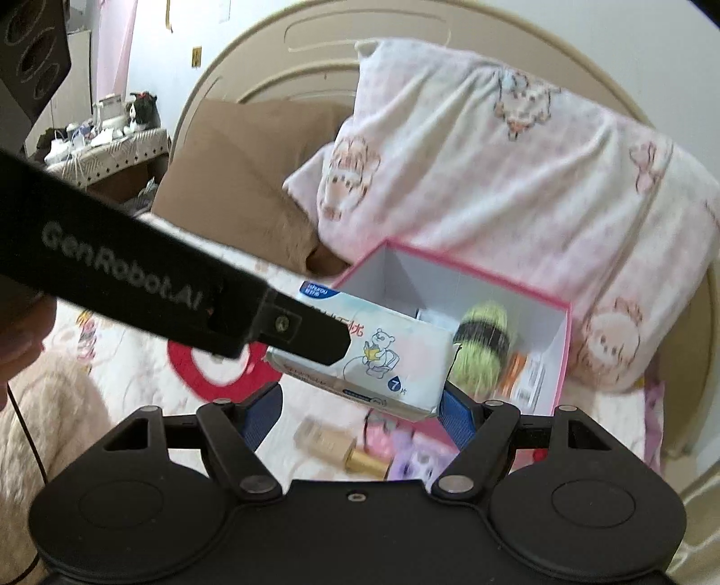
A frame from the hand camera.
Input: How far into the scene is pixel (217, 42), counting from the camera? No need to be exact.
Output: around 31 in
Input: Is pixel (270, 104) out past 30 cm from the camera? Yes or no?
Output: yes
